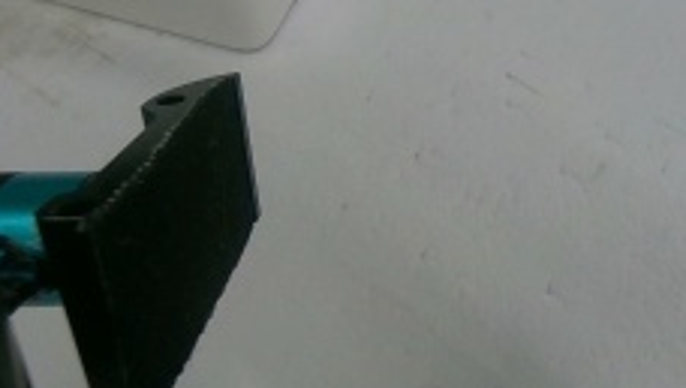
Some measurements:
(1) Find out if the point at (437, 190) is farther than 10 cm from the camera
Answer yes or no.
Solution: Yes
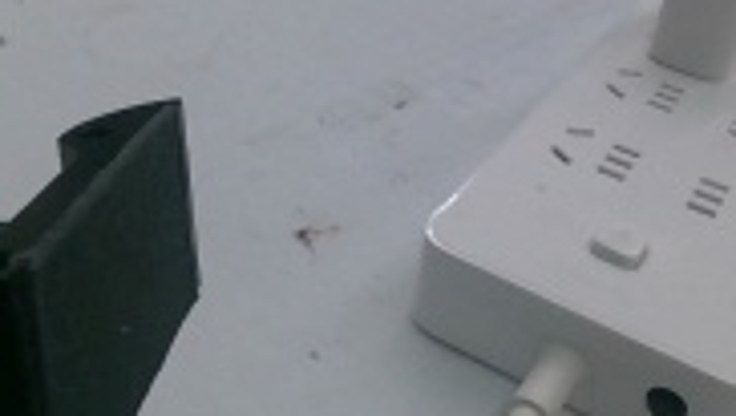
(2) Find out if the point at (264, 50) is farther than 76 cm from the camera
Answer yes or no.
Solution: No
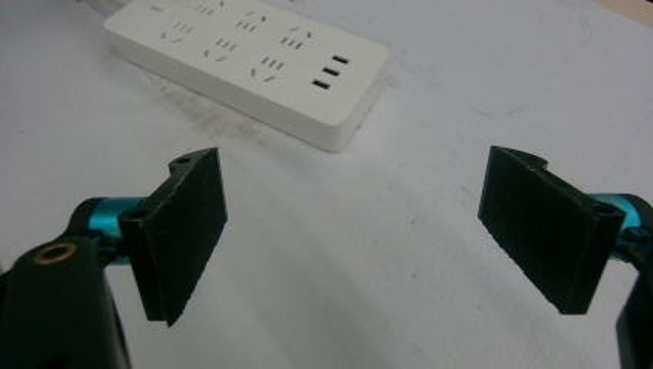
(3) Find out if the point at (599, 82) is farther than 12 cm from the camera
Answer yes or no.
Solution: Yes
